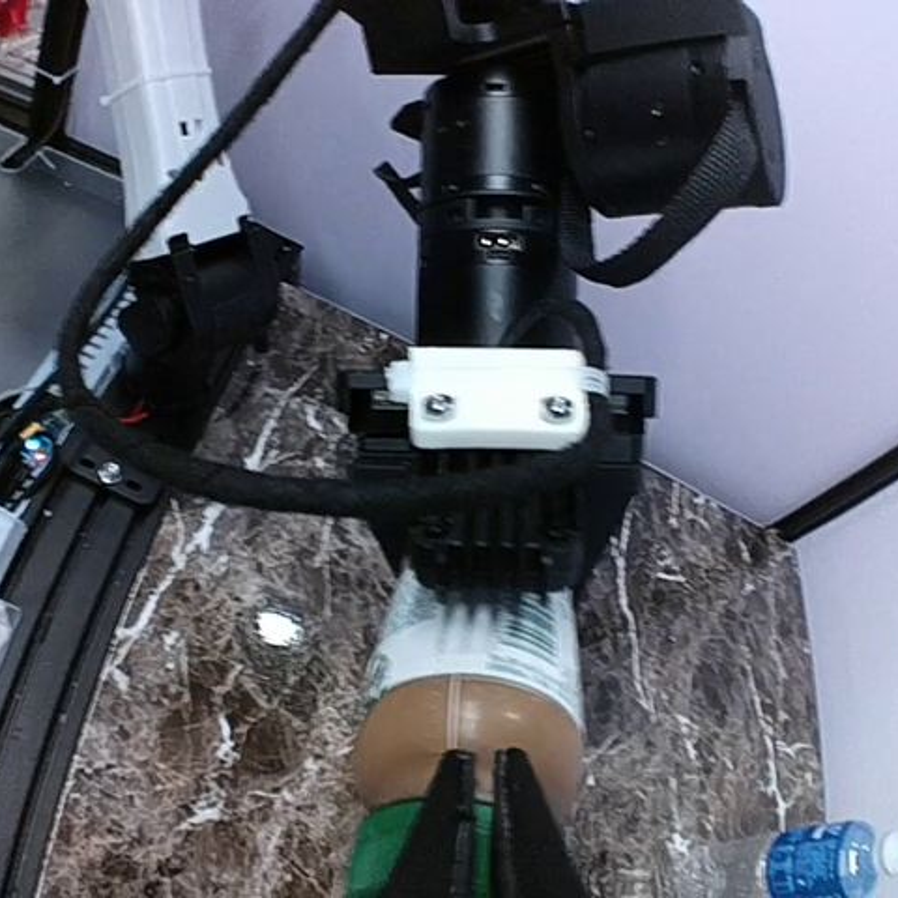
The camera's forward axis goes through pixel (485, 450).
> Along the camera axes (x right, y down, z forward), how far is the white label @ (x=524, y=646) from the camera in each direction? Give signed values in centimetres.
(0.8, 3.8, 12.2)
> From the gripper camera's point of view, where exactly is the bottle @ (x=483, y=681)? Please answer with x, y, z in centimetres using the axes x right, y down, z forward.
(0.0, 4.1, 11.0)
